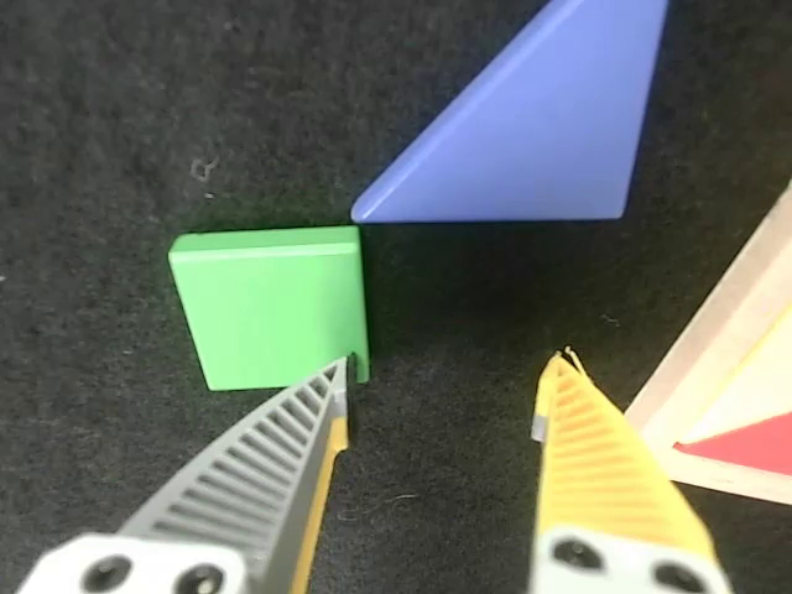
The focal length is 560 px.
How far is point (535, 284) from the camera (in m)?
0.115
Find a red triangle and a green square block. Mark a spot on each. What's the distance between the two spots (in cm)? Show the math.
Red triangle: at (760, 446), depth ≈ 13.8 cm
Green square block: at (274, 303), depth ≈ 11.0 cm
Offset in the image plane ≈ 11.9 cm
Depth offset = 13.8 − 11.0 = 2.8 cm
Distance = √(offset in the image plane² + depth offset²) = √(11.9² + 2.8²) = 12.2 cm
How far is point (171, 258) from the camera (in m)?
0.105
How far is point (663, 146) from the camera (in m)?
0.099
